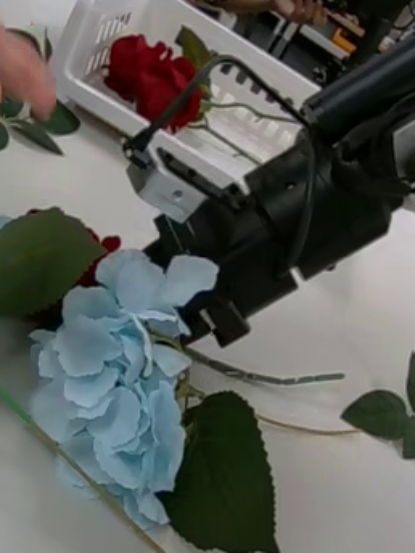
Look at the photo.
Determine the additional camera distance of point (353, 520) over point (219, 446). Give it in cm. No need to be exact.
9 cm
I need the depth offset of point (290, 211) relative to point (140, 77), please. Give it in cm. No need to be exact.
-35 cm
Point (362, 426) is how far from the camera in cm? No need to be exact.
54 cm
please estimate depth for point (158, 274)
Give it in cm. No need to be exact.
38 cm
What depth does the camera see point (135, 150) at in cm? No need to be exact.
39 cm
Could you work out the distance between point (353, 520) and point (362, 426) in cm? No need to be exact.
10 cm
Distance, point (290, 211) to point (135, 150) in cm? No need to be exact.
11 cm
